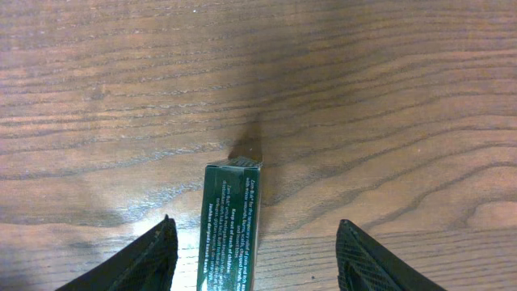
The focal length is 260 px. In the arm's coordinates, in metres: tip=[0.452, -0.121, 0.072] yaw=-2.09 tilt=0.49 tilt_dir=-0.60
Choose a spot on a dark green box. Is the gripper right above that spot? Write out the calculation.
Dark green box: at (230, 208)
Going straight down, the gripper lands at: (254, 229)
Gap right in the picture ≈ -0.011 m
Gap up in the picture ≈ 0.009 m
Picture right, in the arm's axes = (cos(yaw), sin(yaw)) = (cos(-2.09), sin(-2.09)) = (-0.496, -0.868)
Picture up, in the arm's axes = (-sin(yaw), cos(yaw)) = (0.868, -0.496)
Move = gap right × picture right + gap up × picture up = -0.011 × (-0.496, -0.868) + 0.009 × (0.868, -0.496) = (0.013, 0.005) m
Target = tip + move = (0.452, -0.121) + (0.013, 0.005) = (0.465, -0.116) m
Distance to move = √(0.013² + 0.005²) = 0.014 m
Lined up (within 0.02 m)? 0.014 < 0.02, so yes
